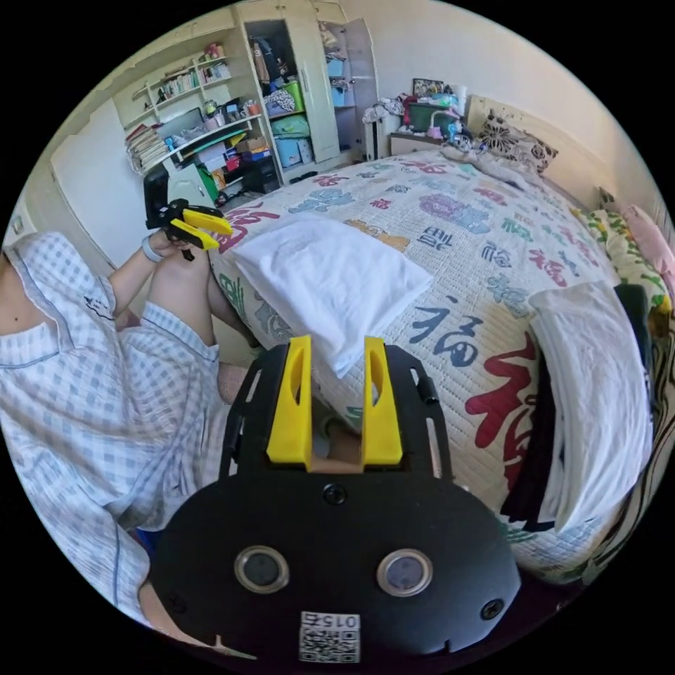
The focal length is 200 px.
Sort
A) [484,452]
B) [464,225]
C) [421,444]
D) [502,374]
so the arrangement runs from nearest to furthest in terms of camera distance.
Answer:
[421,444] → [484,452] → [502,374] → [464,225]

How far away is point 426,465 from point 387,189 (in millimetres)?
650

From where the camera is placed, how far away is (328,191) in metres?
0.52

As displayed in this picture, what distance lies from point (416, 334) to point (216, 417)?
0.37 meters

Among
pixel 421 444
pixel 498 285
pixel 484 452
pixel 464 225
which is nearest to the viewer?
pixel 421 444

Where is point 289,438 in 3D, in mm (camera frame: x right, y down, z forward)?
(-17, 34, 64)

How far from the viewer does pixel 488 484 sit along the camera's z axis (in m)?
0.17

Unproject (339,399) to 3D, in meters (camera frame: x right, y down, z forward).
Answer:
(0.002, 0.075, 0.259)

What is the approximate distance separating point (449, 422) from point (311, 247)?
33.0 centimetres

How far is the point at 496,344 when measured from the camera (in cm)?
22.4

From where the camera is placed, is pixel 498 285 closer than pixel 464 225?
Yes

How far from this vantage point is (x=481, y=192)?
1.536 feet

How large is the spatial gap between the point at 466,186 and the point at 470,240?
0.42 meters

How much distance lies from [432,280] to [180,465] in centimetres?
47.4

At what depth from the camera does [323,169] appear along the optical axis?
1.95 metres

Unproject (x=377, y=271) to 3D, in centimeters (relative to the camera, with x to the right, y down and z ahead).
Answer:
(6.1, -11.1, 29.0)

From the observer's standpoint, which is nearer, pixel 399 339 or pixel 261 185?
pixel 399 339

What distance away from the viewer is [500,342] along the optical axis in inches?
8.80

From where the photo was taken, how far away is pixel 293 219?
434 millimetres

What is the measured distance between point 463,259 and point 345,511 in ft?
1.33

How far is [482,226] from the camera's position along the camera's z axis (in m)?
0.36

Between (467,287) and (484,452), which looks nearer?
(484,452)

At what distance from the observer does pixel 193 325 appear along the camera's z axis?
0.45 meters
